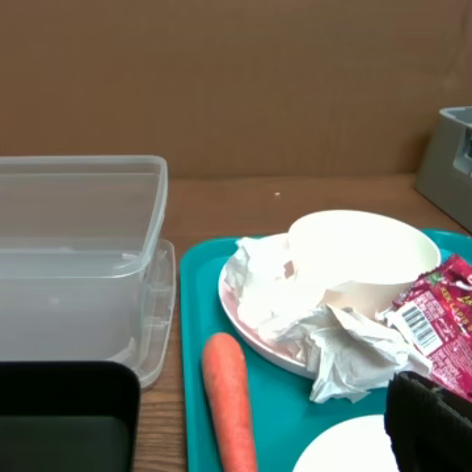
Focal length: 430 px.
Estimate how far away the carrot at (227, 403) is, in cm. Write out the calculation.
Physical size ≈ 2.4 cm
Opposite edges: (209, 406), (248, 400)
Apparent size = √((248 - 209)² + (406 - 400)²) = 39 px
Distance from the camera = focal length · physical size / apparent size = 430 · 2.4 / 39 = 26.5 cm
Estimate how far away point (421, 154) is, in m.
0.60
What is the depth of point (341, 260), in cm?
36.7
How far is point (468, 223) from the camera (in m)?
0.48
